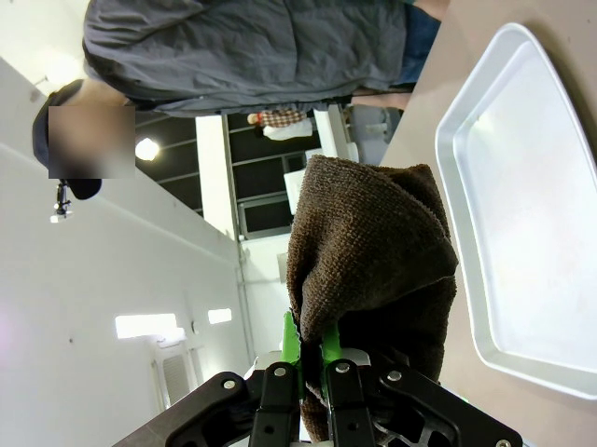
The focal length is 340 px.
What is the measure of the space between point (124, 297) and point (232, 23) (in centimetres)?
258.9

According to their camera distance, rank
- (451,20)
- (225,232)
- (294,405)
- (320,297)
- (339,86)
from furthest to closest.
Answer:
(225,232)
(339,86)
(451,20)
(320,297)
(294,405)

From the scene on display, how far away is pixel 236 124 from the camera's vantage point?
6.334m

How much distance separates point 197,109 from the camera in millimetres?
707

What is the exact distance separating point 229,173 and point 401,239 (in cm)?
611.5

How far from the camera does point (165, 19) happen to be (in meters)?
0.449

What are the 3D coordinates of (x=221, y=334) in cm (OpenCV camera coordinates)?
(-106.5, 145.5, 445.9)

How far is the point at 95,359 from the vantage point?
1.945 m

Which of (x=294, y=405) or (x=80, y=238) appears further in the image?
(x=80, y=238)

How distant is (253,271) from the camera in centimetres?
602.6

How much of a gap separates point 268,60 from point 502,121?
38.7 centimetres

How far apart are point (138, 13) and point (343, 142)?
1771 millimetres

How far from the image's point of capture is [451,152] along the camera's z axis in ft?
1.574

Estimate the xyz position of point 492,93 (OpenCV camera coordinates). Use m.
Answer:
(0.231, -0.161, 0.339)

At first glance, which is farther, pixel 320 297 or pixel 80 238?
pixel 80 238

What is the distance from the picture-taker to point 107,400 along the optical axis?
191.5cm

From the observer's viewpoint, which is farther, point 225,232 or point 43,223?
point 225,232

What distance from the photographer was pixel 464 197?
0.470m

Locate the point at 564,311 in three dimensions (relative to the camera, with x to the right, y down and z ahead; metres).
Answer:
(0.272, 0.085, 0.267)

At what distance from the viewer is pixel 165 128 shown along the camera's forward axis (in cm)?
597.9

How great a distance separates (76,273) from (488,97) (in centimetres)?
244.3

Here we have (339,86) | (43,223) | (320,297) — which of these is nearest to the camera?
(320,297)

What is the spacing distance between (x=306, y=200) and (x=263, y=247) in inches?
235.50
